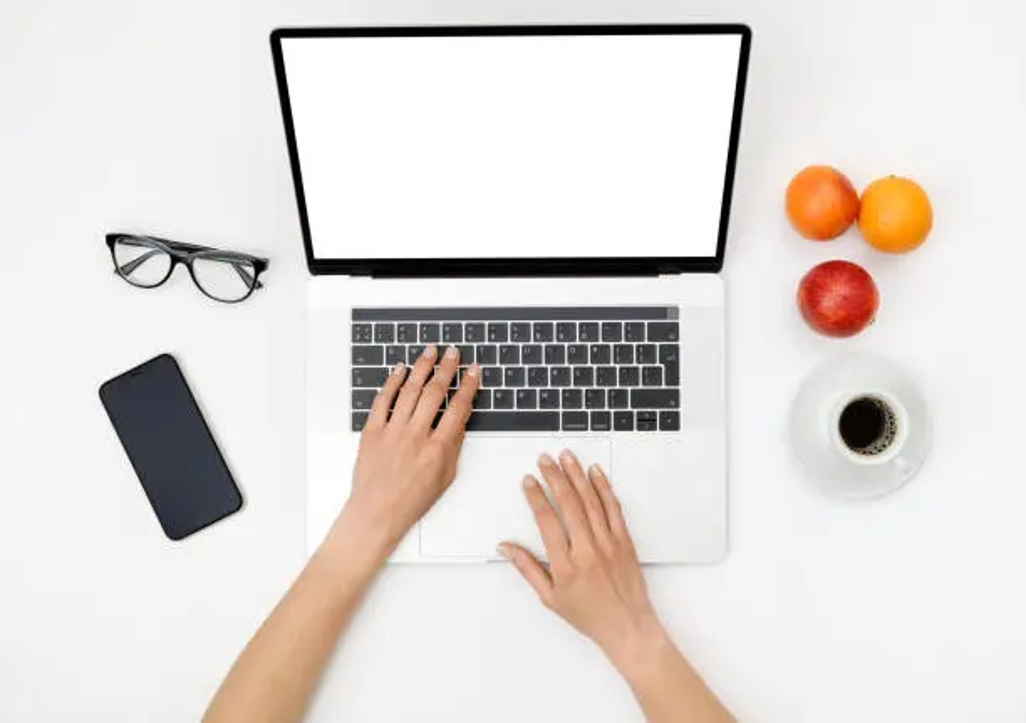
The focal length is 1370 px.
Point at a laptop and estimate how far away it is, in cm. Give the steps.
Position in the image: (523, 262)
Edge pixels: (453, 31), (644, 559)
Size in the image = √((644 - 453)² + (559 - 31)²) = 561 px
True size ≈ 45.9 cm
Depth = focal length · true size / size in the image = 1370 · 45.9 / 561 = 112.1 cm
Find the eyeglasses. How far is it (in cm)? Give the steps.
Position in the image: (196, 260)
Edge pixels: (111, 252), (262, 284)
Size in the image = √((262 - 111)² + (284 - 252)²) = 154 px
True size ≈ 13.0 cm
Depth = focal length · true size / size in the image = 1370 · 13.0 / 154 = 115.6 cm
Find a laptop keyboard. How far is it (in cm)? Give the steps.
Position in the image: (537, 364)
Edge pixels: (352, 348), (678, 374)
Size in the image = √((678 - 352)² + (374 - 348)²) = 327 px
True size ≈ 26.9 cm
Depth = focal length · true size / size in the image = 1370 · 26.9 / 327 = 112.7 cm
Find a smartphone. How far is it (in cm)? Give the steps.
Position in the image: (170, 447)
Edge pixels: (133, 369), (207, 525)
Size in the image = √((207 - 133)² + (525 - 369)²) = 173 px
True size ≈ 14.4 cm
Depth = focal length · true size / size in the image = 1370 · 14.4 / 173 = 114.0 cm
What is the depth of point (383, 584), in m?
1.141
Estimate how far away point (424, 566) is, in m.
1.144
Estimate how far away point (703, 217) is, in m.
1.113
